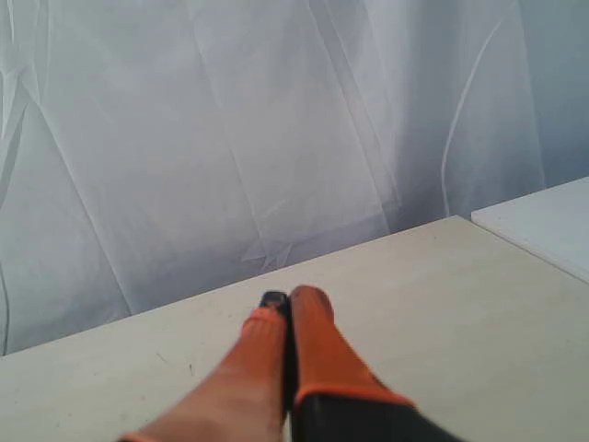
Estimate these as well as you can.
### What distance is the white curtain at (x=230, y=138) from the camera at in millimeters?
727

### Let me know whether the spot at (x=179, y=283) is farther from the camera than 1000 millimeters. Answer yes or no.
No

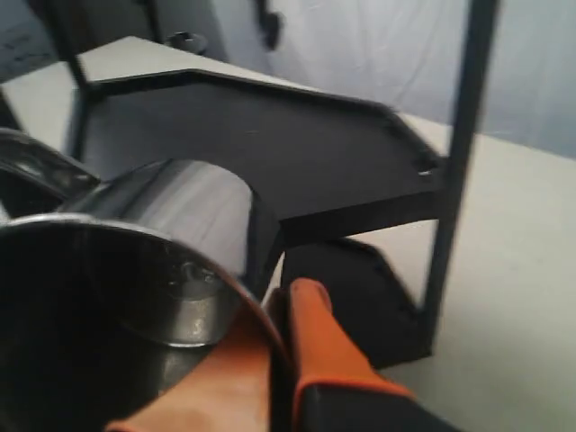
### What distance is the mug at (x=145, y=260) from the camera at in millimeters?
149

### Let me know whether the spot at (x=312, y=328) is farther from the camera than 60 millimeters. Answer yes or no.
Yes

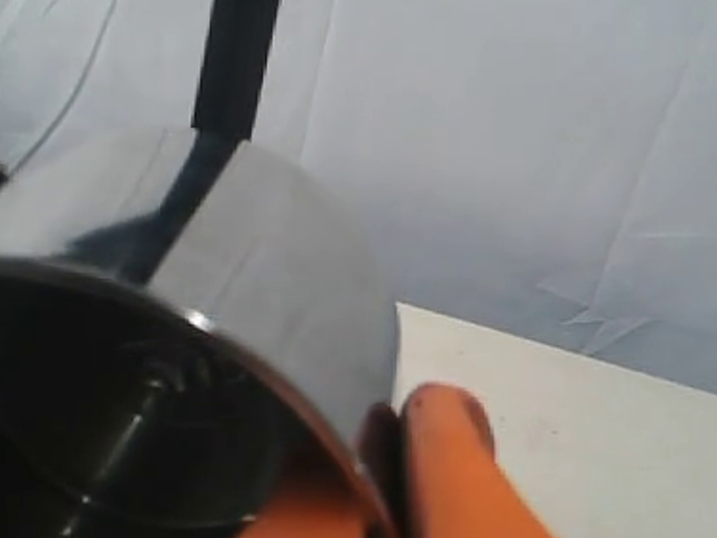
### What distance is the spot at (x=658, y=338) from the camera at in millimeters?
740

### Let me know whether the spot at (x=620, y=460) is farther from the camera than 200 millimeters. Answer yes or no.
Yes

